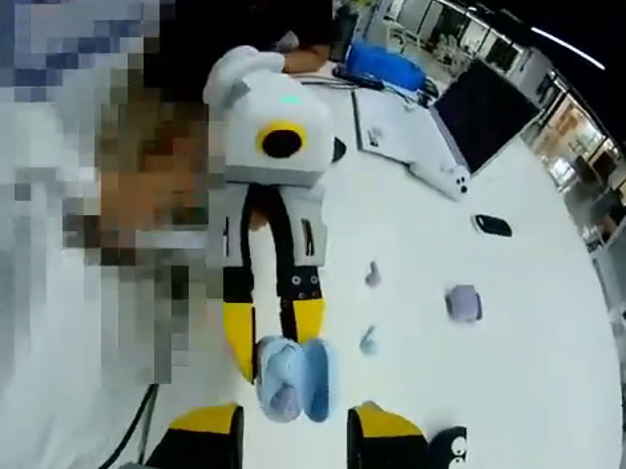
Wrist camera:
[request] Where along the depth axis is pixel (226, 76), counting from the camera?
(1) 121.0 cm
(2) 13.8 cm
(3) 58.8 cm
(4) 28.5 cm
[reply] 2
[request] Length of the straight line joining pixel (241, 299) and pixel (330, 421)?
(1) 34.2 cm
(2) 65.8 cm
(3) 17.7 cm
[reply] 3
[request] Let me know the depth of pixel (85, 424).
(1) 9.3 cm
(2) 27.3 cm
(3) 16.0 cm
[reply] 3
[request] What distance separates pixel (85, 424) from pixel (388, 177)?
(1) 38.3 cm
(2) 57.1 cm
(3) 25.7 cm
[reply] 2
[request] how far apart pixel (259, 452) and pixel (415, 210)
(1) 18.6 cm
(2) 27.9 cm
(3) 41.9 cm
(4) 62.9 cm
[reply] 3
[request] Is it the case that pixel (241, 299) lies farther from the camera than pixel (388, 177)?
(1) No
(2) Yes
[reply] 1
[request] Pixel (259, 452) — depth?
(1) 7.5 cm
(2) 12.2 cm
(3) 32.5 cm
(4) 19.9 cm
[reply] 4
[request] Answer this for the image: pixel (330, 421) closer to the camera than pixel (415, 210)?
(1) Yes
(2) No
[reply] 1
